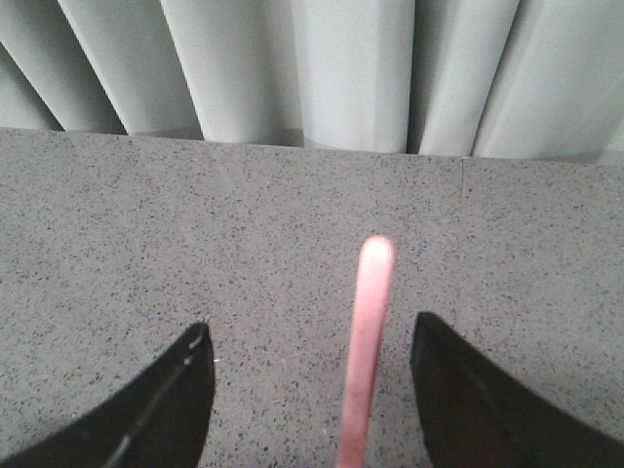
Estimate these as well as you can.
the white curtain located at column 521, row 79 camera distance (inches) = 13.2
